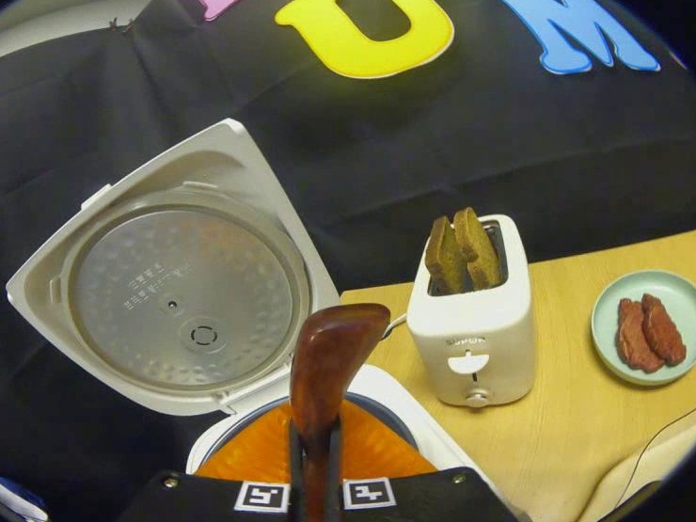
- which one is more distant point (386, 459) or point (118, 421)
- point (118, 421)
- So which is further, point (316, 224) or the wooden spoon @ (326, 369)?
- point (316, 224)
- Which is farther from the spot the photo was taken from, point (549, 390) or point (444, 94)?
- point (444, 94)
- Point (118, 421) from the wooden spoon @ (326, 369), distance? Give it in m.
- 0.951 meters
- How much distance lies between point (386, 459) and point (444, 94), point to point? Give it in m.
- 0.560 meters
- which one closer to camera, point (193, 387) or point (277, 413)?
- point (277, 413)
